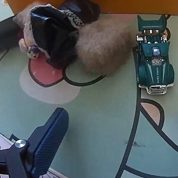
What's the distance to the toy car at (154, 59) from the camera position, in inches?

The toy car at (154, 59) sits about 4.8 in away.

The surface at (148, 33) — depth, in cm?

It's 13.4 cm away.

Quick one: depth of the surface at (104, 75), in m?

Estimated at 0.154 m.

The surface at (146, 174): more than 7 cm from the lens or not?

yes

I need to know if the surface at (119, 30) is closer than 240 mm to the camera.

yes

